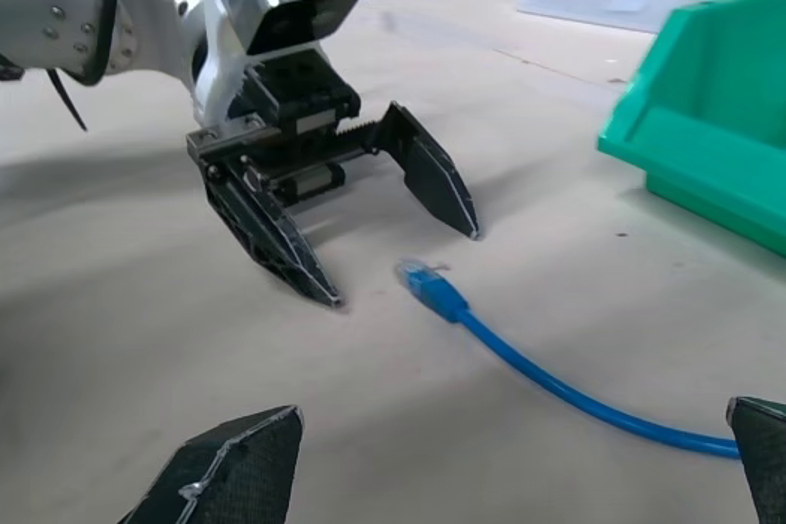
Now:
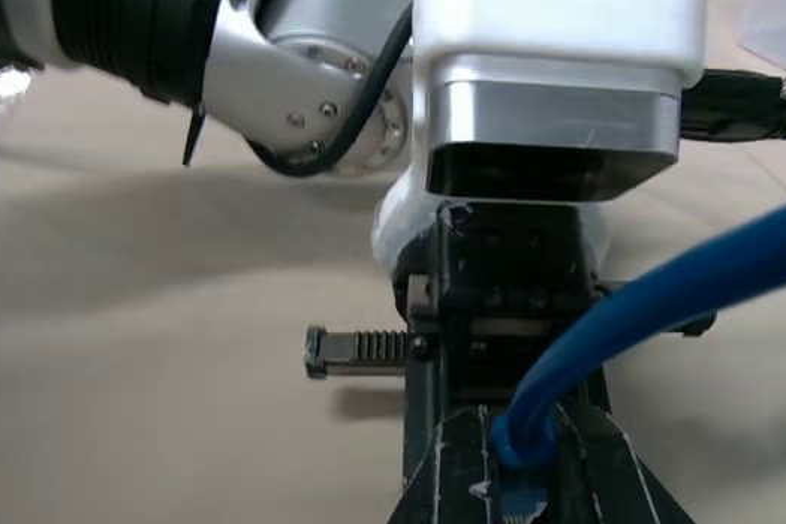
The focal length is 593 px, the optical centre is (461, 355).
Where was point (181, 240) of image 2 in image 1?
[170, 196]
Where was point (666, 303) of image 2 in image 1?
on the gripper
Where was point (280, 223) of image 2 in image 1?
hidden
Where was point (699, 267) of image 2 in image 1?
on the gripper
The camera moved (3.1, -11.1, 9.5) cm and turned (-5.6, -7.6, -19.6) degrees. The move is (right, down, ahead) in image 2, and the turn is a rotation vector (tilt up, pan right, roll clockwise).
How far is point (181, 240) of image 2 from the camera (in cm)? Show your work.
In image 1: (170, 196)
Lens distortion: small
With the camera's turn undone = (170, 196) rotated by (5.6, 7.6, 19.6) degrees = (329, 67)
Shift in y = 67 - 240 = -173 px
Pixels from centre = 67 - 355 = -288 px
Depth = (focal length * move down - pixels from centre * move ahead) / shift = (593 * (-11.1) - (-288) * 9.5) / (-173) = (-6582.3 - (-2736)) / (-173) = -3846.3 / (-173) = 22.2 cm
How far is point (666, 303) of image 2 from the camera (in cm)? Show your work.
In image 1: it moves with the camera, so can't triangulate
Depth by eye ~ 5.7 cm
